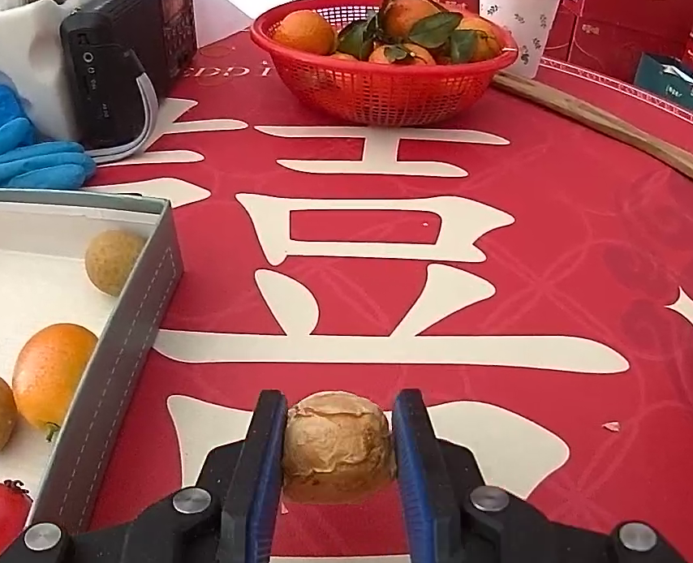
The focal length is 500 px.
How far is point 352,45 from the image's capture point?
27.3 cm

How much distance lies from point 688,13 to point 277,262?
1540 mm

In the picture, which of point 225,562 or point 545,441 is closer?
point 225,562

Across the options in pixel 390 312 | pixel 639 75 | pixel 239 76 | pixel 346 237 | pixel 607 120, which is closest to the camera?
pixel 390 312

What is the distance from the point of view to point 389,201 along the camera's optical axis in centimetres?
23.8

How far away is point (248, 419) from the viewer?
0.512 ft

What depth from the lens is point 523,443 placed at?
15.2 centimetres

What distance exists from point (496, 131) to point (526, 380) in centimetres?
18.5

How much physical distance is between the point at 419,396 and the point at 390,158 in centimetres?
17.8

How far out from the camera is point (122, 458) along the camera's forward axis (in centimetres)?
14.3

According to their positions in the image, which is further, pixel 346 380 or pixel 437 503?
pixel 346 380

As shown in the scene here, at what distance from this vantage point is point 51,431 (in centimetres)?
12.6

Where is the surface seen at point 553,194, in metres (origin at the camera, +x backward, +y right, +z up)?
(-0.252, 0.112, 0.047)

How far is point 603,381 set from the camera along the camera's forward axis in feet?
0.55

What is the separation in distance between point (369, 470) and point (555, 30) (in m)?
1.43

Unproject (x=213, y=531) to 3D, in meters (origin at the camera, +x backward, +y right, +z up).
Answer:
(-0.075, -0.023, -0.043)

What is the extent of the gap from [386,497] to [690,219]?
0.24 meters

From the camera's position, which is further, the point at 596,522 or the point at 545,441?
the point at 545,441

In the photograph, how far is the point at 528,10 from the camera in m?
0.32

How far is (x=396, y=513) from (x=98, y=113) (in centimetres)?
25.2

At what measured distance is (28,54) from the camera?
0.700 ft

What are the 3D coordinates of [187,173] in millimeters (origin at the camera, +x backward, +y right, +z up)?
(-252, -85, 58)

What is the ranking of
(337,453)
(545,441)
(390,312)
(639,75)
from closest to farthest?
(337,453), (545,441), (390,312), (639,75)
